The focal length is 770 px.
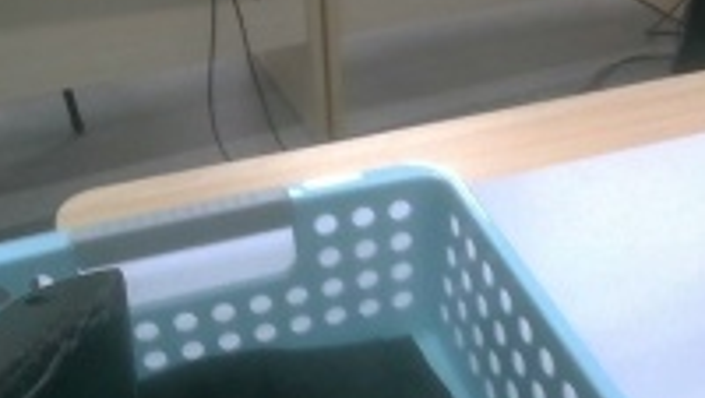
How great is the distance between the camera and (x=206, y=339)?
31.0cm

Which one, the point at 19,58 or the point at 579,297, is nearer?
the point at 579,297

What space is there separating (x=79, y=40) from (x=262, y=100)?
543 millimetres

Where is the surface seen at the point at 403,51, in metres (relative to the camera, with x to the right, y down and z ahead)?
(0.138, -0.391, 2.065)

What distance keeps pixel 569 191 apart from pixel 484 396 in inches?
6.85

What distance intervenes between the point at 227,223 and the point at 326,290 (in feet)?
0.174

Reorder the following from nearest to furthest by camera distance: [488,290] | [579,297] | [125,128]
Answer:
[488,290], [579,297], [125,128]

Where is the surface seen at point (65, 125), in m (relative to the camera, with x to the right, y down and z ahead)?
(-0.648, -0.165, 1.787)

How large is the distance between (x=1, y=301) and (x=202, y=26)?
1227mm

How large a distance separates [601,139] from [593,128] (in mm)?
12

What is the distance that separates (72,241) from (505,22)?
2068 mm

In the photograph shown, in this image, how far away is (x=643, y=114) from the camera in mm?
538

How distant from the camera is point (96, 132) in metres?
1.758

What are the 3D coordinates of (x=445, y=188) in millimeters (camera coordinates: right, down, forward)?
(36, -4, 296)

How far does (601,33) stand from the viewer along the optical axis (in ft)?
7.033

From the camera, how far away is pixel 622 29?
215.5cm

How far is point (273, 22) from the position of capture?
4.959ft

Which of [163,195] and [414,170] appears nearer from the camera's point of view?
[414,170]

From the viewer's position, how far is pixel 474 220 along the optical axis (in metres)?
0.278

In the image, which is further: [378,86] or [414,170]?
[378,86]

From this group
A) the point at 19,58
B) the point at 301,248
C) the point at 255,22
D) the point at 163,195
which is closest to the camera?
the point at 301,248

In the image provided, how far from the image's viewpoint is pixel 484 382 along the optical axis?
0.290m

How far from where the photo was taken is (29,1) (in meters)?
1.318
